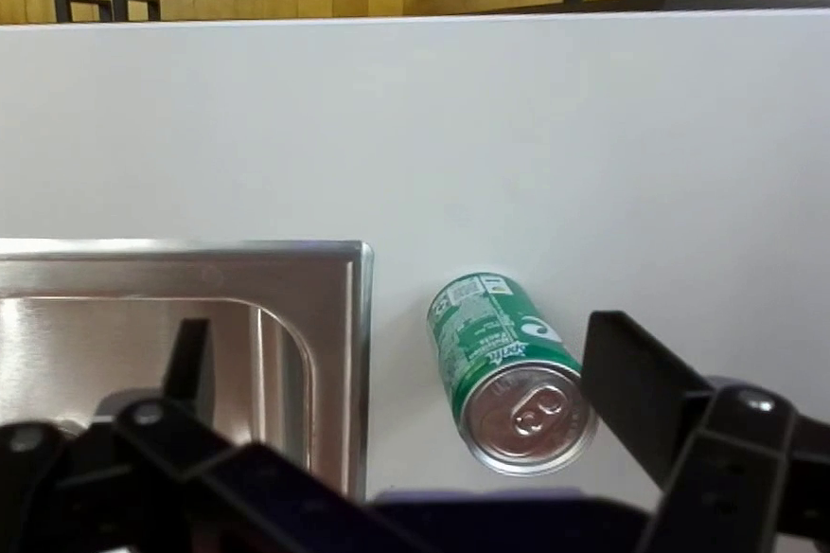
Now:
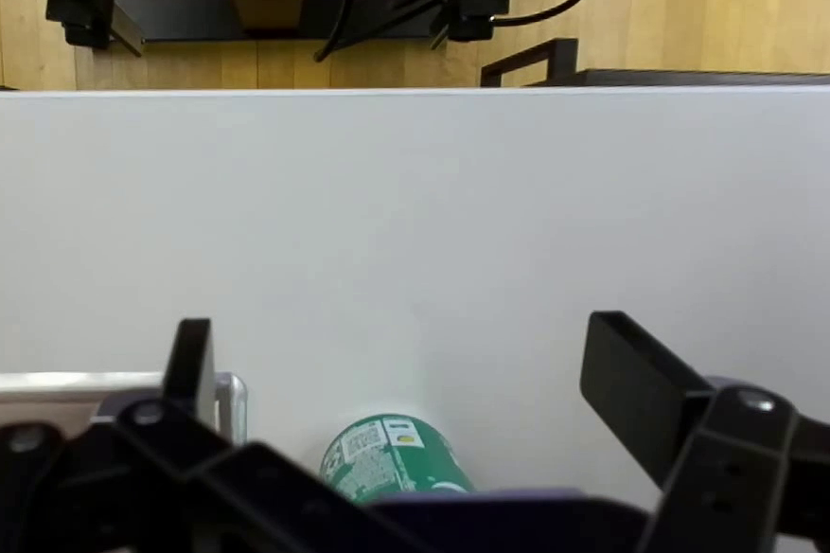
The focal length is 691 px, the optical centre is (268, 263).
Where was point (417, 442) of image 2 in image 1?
[508, 291]
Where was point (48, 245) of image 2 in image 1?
[226, 143]
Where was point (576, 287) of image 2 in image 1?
[641, 175]
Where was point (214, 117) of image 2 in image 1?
[357, 41]
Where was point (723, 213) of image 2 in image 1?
[768, 115]
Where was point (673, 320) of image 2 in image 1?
[718, 201]
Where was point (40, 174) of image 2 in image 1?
[220, 88]
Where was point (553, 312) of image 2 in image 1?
[620, 195]
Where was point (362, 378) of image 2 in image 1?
[463, 245]
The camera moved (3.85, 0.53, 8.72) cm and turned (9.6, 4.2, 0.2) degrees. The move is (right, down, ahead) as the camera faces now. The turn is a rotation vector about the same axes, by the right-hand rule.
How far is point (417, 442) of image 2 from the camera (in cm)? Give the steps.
Same point in image 1: (508, 291)
Lens distortion: small
Without the rotation = (508, 291) rotated by (-9.6, -4.2, -0.2) degrees = (457, 406)
Shift in x = 457 - 417 = 40 px
Pixels from centre = 457 - 268 = 189 px
Depth = (focal length * move right - pixels from centre * move ahead) / shift = (691 * 3.85 - 189 * 8.72) / 40 = (2660.35 - 1648.08) / 40 = 1012.27 / 40 = 25.3 cm
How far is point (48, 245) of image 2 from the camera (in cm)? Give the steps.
Same point in image 1: (226, 143)
Lens distortion: small
Without the rotation = (226, 143) rotated by (-9.6, -4.2, -0.2) degrees = (176, 260)
Shift in x = 176 - 48 = 128 px
Pixels from centre = 176 - 268 = -92 px
Depth = (focal length * move right - pixels from centre * move ahead) / shift = (691 * 3.85 - (-92) * 8.72) / 128 = (2660.35 - (-802.24)) / 128 = 3462.59 / 128 = 27.1 cm
